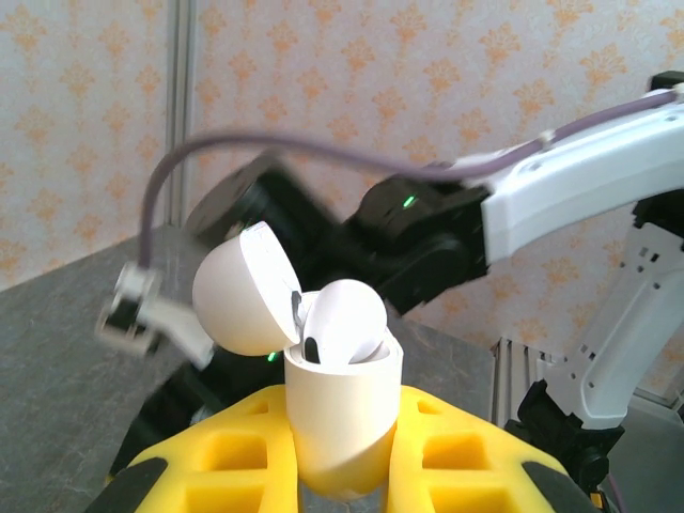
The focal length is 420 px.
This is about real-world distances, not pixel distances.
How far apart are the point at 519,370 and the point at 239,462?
0.72 metres

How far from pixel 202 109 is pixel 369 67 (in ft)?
1.14

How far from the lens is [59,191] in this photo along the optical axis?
2.206 feet

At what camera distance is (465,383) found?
2.101 feet

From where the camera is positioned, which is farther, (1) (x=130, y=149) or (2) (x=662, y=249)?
(1) (x=130, y=149)

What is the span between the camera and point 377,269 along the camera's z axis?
239mm

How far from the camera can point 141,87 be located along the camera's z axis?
0.75 m

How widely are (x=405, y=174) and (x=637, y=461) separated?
580mm

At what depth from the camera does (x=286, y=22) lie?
28.01 inches

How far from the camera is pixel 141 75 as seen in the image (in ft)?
2.43

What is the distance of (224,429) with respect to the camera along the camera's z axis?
7.1 cm

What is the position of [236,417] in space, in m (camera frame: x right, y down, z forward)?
(-0.018, 0.029, 0.075)

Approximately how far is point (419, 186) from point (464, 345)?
531 mm

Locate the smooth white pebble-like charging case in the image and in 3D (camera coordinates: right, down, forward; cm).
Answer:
(342,412), at (0.1, 2.5, 6.7)

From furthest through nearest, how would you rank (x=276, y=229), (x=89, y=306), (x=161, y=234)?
(x=161, y=234) > (x=89, y=306) > (x=276, y=229)

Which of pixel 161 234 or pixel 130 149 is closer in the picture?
pixel 130 149

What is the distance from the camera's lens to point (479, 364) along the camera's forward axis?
27.01 inches

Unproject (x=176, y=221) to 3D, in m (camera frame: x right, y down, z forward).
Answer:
(-0.354, -0.079, 0.929)
